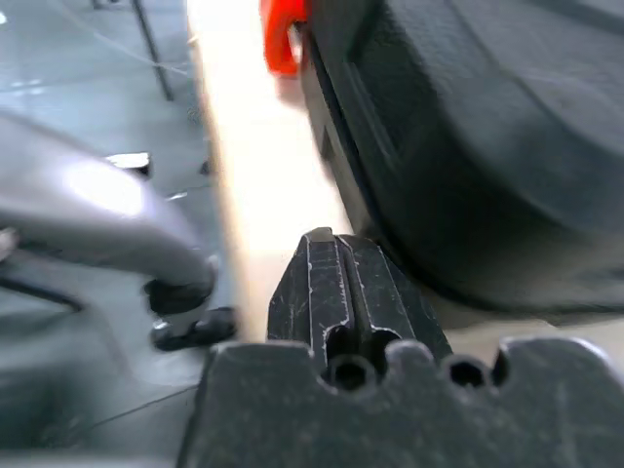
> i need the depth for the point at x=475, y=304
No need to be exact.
90 mm
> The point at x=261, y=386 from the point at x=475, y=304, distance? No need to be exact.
61 mm
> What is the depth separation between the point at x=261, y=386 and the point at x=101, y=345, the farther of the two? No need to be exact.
738 mm
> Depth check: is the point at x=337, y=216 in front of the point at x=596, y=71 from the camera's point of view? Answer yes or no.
no
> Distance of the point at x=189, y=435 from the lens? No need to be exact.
43 mm
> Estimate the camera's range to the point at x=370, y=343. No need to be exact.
62 mm
